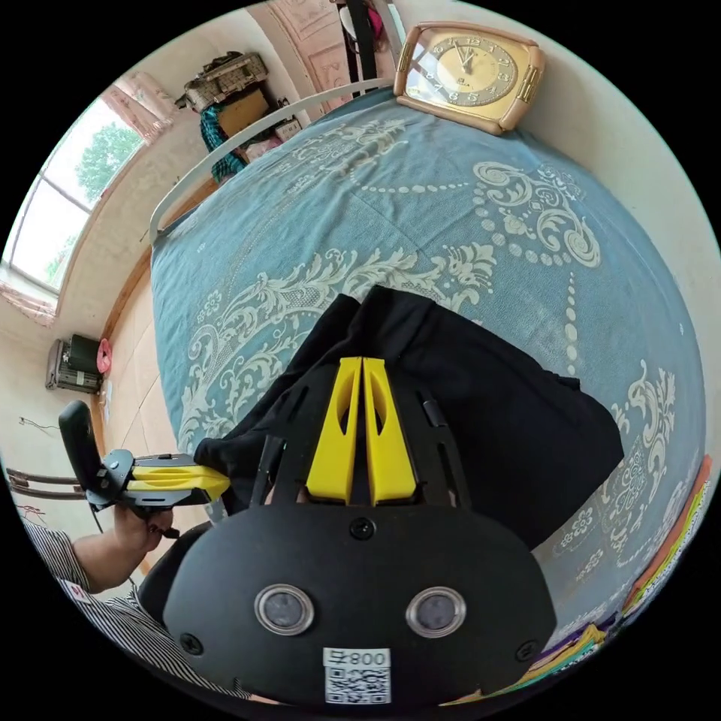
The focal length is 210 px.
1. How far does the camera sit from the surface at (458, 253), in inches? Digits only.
10.2
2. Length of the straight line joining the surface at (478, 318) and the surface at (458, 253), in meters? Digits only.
0.104
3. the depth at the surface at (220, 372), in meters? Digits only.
0.301
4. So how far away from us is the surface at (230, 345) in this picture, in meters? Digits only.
0.306
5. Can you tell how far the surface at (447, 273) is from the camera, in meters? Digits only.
0.258
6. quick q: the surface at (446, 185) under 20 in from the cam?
Yep.
